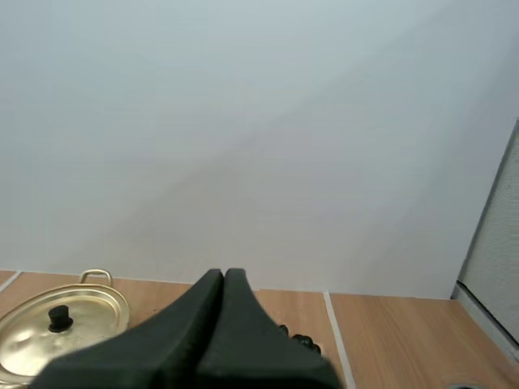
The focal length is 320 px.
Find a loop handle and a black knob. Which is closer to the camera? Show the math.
Loop handle: at (96, 275), depth ≈ 62.4 cm
Black knob: at (59, 318), depth ≈ 40.2 cm
Comparison: 40.2 < 62.4
Closer to the camera: black knob
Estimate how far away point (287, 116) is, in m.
0.49
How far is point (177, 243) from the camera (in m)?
0.59
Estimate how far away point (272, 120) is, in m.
0.50
